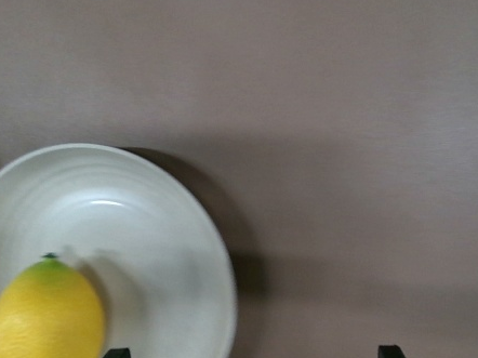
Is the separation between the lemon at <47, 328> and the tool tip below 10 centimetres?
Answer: no
